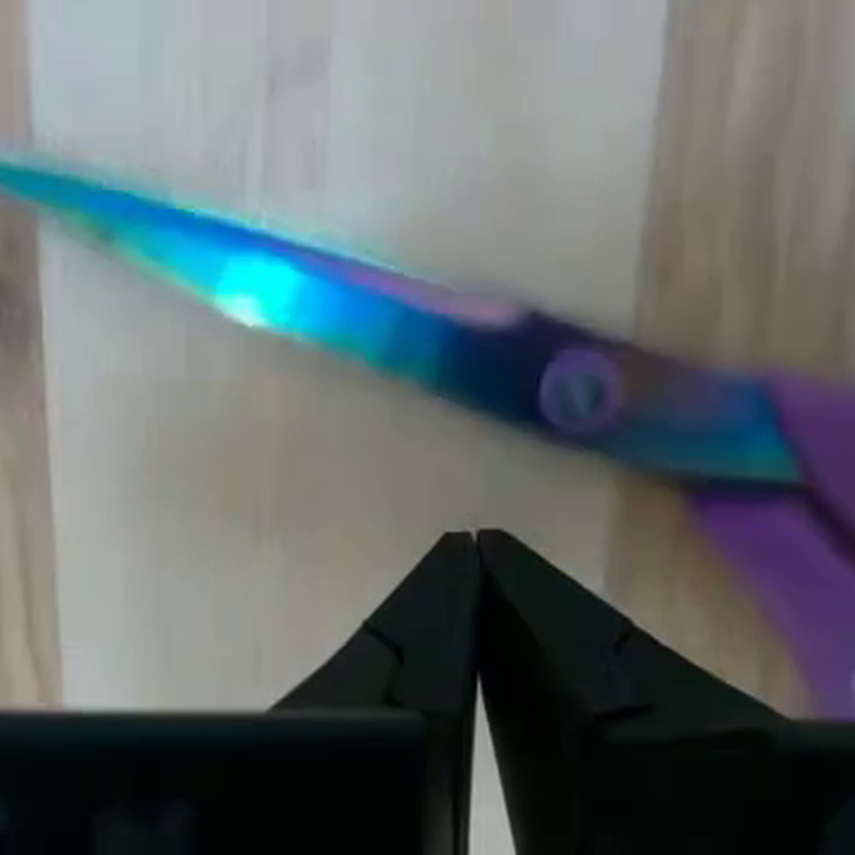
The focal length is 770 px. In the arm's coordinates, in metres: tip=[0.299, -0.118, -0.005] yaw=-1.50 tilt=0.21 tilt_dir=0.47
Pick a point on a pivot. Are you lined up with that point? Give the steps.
Pivot: at (575, 385)
Going straight down, the gripper lands at: (480, 553)
Gap right in the picture ~ 0.012 m
Gap up in the picture ~ 0.027 m
Picture right, in the arm's axes = (cos(yaw), sin(yaw)) = (cos(-1.50), sin(-1.50)) = (0.071, -0.997)
Picture up, in the arm's axes = (-sin(yaw), cos(yaw)) = (0.997, 0.071)
Move = gap right * picture right + gap up * picture up = 0.012 * (0.071, -0.997) + 0.027 * (0.997, 0.071) = (0.028, -0.010) m
Goal = tip + move = (0.299, -0.118) + (0.028, -0.010) = (0.327, -0.128) m
Distance to move = sqrt(0.028**2 + (-0.010)**2) = 0.030 m
Lined up (within 0.02 m)? 0.030 >= 0.02, so no
